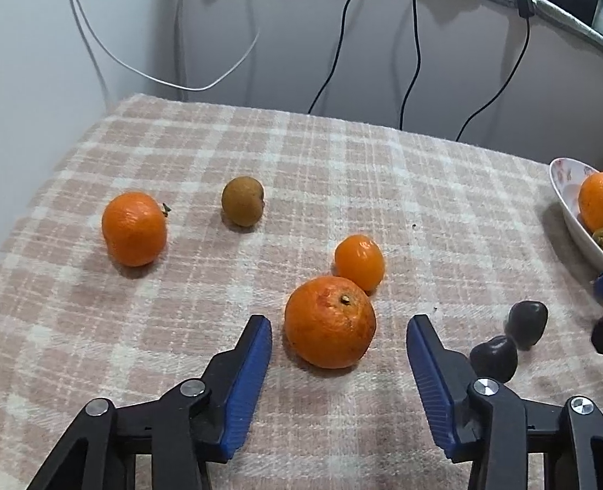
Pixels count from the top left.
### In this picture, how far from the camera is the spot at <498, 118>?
44.6 cm

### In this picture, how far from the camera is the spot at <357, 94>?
44.4 cm

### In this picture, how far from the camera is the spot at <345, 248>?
16.5 cm

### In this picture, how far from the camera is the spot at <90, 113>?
24.0 cm

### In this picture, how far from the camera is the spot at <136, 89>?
31.7 cm

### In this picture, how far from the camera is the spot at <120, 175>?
20.5 cm

